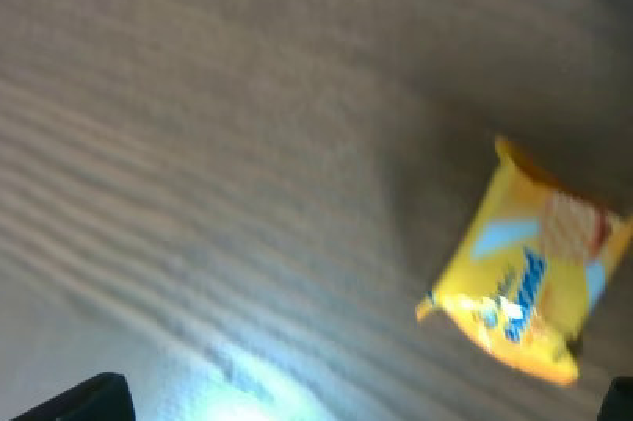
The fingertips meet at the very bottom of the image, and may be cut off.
In the direction the gripper is pointing, how far off is the yellow packet at pixel (x=519, y=285)? [centimeters] Just the number. -> 8.2
Which side of the fingers is the yellow packet at pixel (x=519, y=285) on, and how far over? [centimeters] -> 5.7 to the right
